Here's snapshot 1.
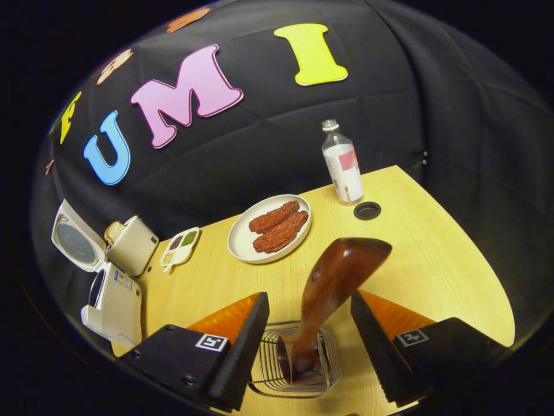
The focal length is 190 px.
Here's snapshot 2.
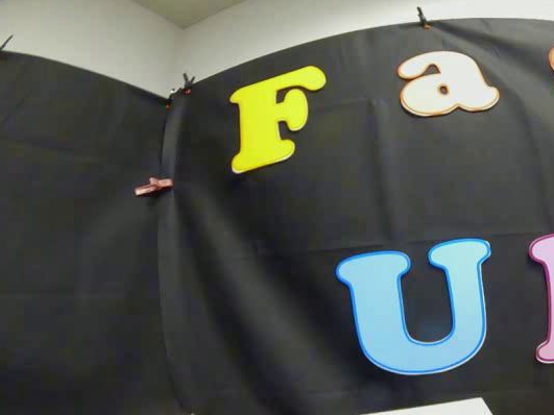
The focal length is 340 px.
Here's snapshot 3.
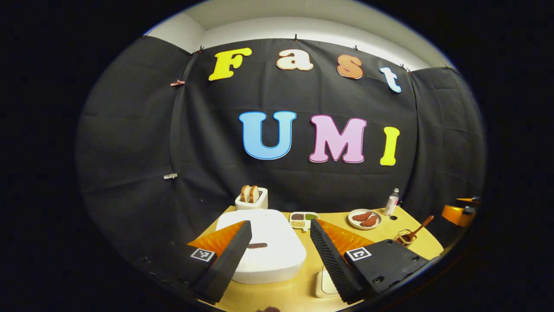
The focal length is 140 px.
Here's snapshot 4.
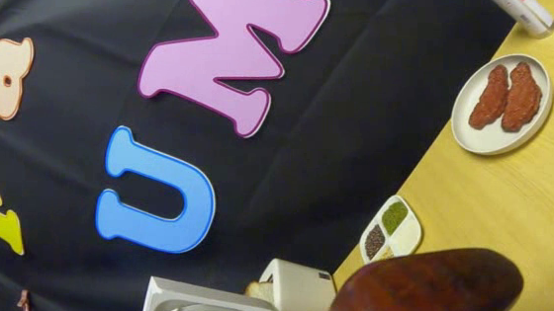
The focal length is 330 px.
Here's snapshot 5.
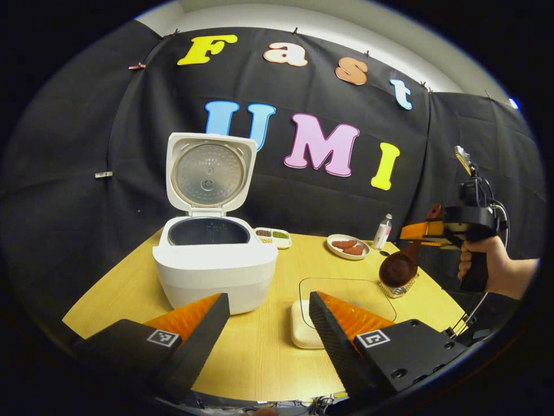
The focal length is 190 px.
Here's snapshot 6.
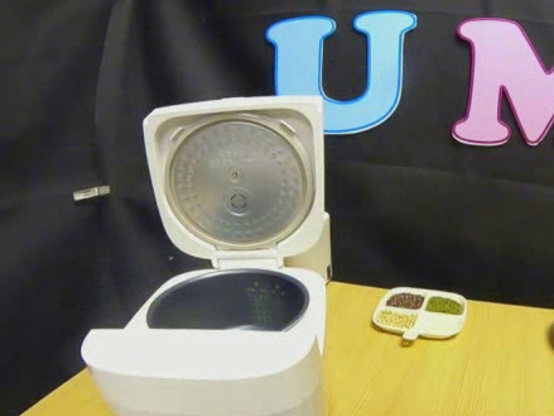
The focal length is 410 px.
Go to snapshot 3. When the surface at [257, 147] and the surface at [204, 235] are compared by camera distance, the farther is the surface at [257, 147].
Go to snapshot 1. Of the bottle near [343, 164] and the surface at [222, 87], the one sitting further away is the surface at [222, 87].
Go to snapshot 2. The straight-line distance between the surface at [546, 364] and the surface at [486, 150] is 532 mm.
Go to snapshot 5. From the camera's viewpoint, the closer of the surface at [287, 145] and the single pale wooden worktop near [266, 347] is the single pale wooden worktop near [266, 347].
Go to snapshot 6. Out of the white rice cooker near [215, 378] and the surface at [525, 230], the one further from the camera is the surface at [525, 230].
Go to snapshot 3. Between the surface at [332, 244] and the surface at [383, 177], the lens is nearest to the surface at [332, 244].
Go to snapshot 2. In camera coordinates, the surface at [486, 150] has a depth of 605 mm.
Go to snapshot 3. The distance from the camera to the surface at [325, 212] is 804 mm.
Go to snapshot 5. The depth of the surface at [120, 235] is 731 mm.
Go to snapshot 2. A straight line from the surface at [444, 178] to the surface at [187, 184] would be 687 mm long.
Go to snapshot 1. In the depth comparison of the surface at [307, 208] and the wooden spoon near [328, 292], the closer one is the wooden spoon near [328, 292].
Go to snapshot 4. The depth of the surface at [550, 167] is 297 mm.
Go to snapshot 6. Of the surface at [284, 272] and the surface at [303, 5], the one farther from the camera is the surface at [303, 5].
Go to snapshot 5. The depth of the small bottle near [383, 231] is 781 mm.
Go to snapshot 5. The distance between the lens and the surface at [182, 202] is 483 mm.
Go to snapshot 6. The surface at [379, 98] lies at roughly 784 mm from the camera.
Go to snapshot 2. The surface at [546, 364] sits 428 mm from the camera.
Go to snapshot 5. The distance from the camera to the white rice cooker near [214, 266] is 268 mm.
